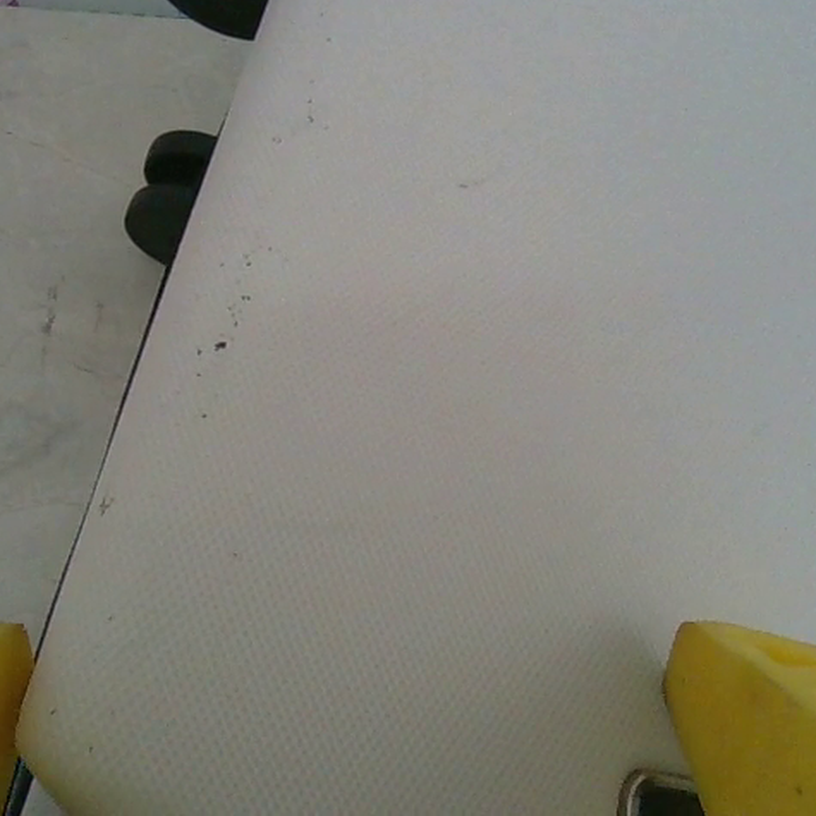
From the end effector fingertips to the white shell at column 495, row 371 it is 4.6 cm.
